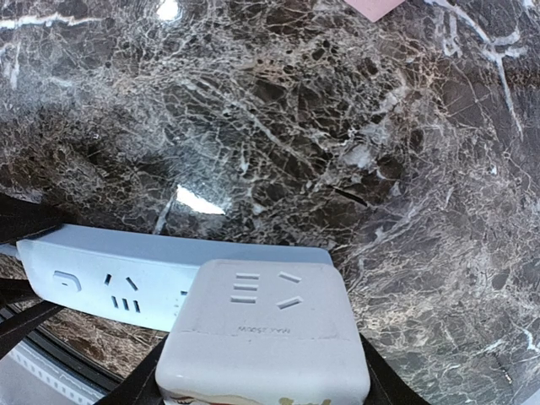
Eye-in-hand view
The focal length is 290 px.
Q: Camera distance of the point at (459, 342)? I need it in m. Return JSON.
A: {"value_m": 0.161}
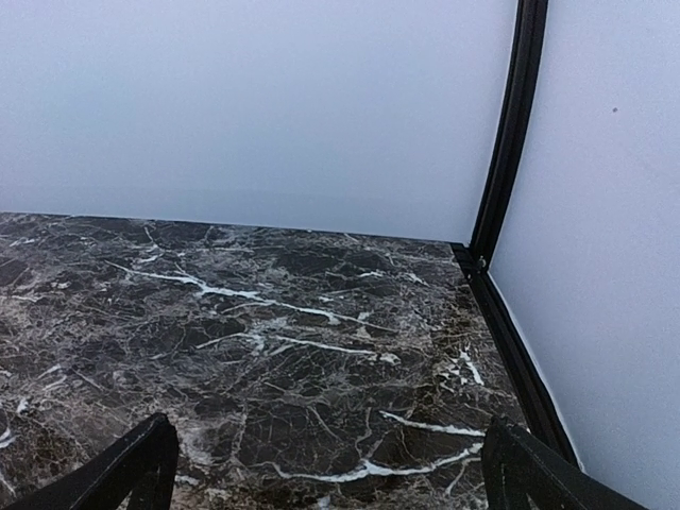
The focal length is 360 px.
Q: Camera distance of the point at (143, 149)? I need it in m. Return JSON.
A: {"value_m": 0.455}
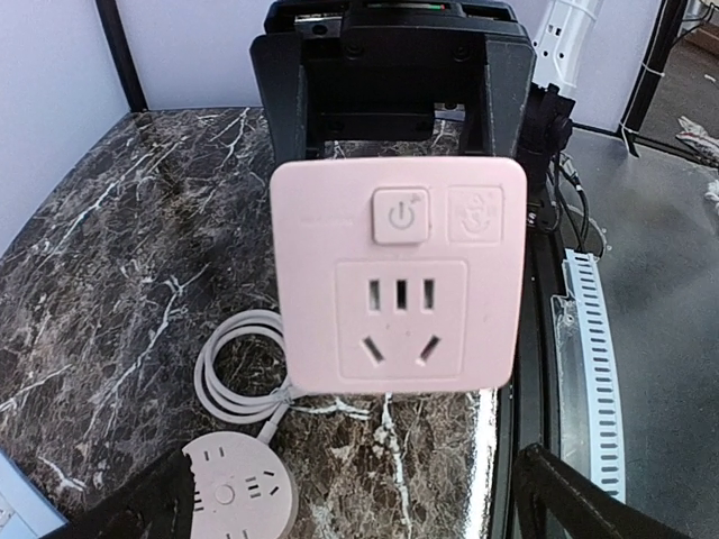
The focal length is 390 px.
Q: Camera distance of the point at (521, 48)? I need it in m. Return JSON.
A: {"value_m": 0.111}
